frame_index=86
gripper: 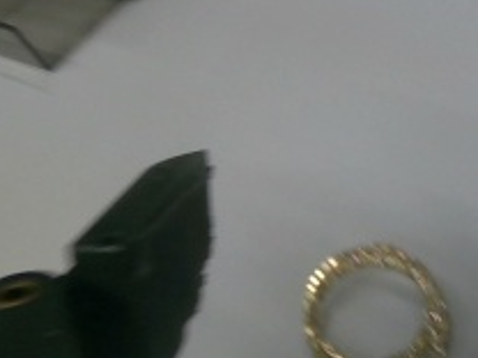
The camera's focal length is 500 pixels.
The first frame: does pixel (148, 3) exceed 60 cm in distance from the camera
no
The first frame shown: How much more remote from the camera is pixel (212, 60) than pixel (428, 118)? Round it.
around 6 cm
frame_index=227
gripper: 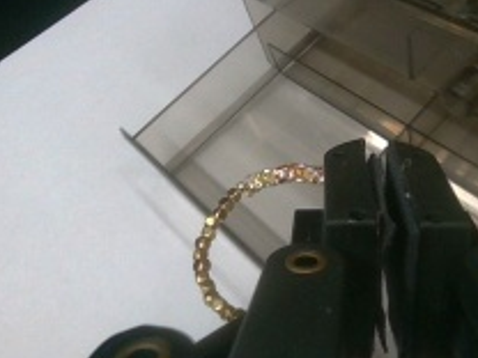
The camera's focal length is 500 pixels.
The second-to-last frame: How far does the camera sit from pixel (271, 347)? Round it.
around 17 cm
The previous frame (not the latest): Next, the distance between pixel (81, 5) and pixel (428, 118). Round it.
around 24 cm
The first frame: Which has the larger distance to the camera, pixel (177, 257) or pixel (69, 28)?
pixel (69, 28)
